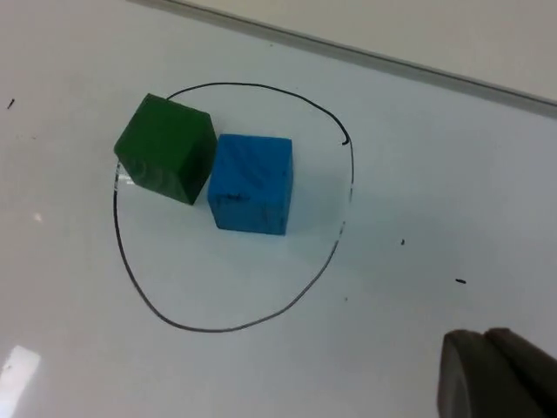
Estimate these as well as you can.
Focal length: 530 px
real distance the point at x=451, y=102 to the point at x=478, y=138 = 0.036 m
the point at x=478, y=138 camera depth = 0.395 m
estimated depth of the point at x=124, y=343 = 0.341 m
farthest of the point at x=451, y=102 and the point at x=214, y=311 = the point at x=451, y=102
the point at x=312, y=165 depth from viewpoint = 0.391 m
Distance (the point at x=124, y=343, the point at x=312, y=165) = 0.180 m
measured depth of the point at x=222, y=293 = 0.352 m
